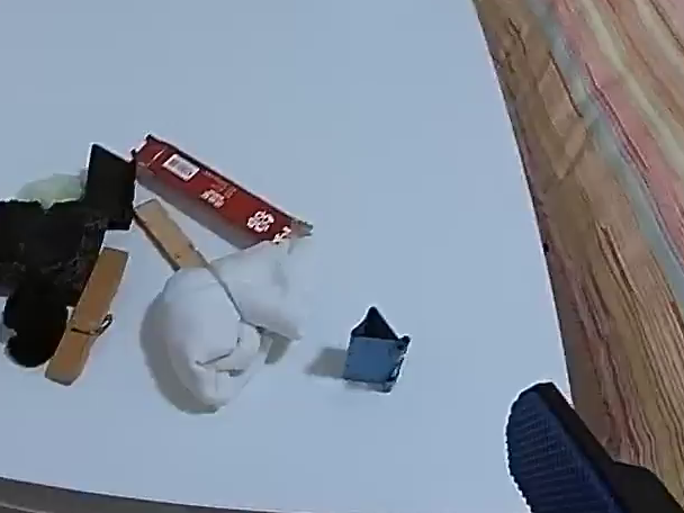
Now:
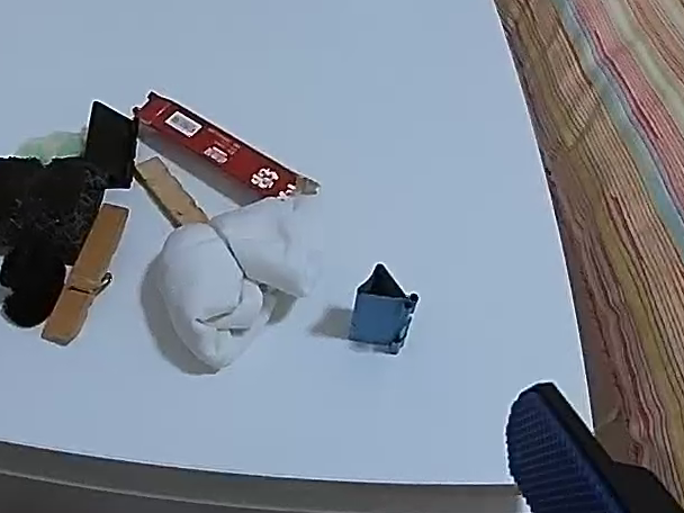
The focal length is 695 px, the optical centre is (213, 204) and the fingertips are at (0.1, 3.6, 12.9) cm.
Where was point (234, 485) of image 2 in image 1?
out of view
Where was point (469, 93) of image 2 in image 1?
[460, 136]
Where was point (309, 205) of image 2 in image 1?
[304, 247]
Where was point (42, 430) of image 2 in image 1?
[44, 467]
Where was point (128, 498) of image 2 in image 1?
out of view
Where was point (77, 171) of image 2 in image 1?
[77, 215]
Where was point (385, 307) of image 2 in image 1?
[378, 349]
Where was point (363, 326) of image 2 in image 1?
[357, 366]
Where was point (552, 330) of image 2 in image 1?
[540, 369]
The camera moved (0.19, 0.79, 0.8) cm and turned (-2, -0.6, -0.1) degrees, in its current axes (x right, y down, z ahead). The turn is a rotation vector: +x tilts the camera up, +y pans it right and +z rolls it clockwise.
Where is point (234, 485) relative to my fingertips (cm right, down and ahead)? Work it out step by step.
In image 1: out of view, so can't triangulate
Estimated depth ≈ 23.0 cm
Right of the camera ≈ 0.8 cm
Down from the camera ≈ 9.9 cm
From the fingertips = (right, down, depth) - fingertips = (0.8, 9.9, 23.0) - (0.1, 3.6, 12.9) = (0.7, 6.3, 10.1) cm
Would the fingertips close on that exact spot? no
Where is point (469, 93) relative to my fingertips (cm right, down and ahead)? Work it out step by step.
In image 1: (460, 136)
Lens distortion: too large to triangulate
Estimated depth ≈ 33.9 cm
Right of the camera ≈ 13.3 cm
Down from the camera ≈ -5.7 cm
From the fingertips = (right, down, depth) - fingertips = (13.3, -5.7, 33.9) - (0.1, 3.6, 12.9) = (13.2, -9.3, 21.0) cm
Would the fingertips close on that exact spot? no
